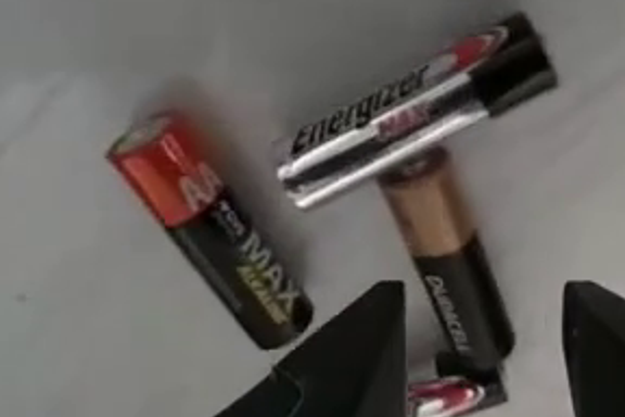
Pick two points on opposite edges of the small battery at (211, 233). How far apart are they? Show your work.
Physical size: about 1.2 cm
Edge pixels: (185, 255), (241, 211)
Apparent size = sqrt((241 - 185)^2 + (255 - 211)^2) = 71 px
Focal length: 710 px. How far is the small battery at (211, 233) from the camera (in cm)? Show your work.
Distance from the camera = focal length * physical size / apparent size = 710 * 1.2 / 71 = 12.0 cm
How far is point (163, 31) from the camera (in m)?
0.116
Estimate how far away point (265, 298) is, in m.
0.131
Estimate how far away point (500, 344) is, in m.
0.146
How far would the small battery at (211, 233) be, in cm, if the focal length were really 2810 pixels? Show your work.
Distance from the camera = focal length * physical size / apparent size = 2810 * 1.2 / 71 = 47.5 cm
